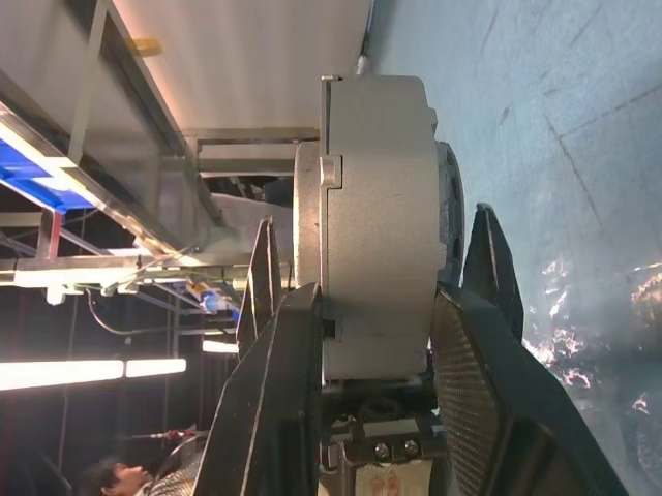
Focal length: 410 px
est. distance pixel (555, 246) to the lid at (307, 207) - 6.1 inches
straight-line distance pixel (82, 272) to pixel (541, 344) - 36.5 inches
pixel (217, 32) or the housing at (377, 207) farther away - pixel (217, 32)
